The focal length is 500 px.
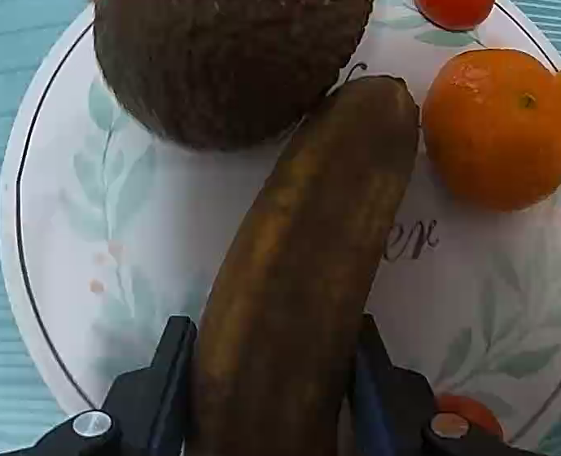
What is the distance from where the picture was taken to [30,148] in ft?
0.47

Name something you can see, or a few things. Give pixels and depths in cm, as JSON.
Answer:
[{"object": "dark avocado", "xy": [231, 19], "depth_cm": 9.7}, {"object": "white leaf-print plate", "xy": [70, 174], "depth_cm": 14.3}]

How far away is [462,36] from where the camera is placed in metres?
0.17

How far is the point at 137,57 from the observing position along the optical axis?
103mm

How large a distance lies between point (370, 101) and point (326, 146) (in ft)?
0.06

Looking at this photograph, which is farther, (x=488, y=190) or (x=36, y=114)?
(x=36, y=114)

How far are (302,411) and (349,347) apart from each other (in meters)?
0.02

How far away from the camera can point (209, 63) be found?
0.10m

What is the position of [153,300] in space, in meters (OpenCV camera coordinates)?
(-0.035, 0.020, 0.136)

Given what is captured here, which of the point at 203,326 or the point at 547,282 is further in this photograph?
the point at 547,282

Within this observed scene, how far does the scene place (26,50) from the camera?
0.499ft

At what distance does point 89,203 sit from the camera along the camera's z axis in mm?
141

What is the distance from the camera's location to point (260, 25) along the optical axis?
9.9 cm

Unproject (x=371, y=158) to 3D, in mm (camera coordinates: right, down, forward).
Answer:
(22, -16, 116)

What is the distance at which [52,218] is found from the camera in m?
0.14

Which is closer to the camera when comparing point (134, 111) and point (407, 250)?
point (134, 111)

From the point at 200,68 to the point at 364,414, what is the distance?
0.08 m

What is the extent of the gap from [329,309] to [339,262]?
10 millimetres
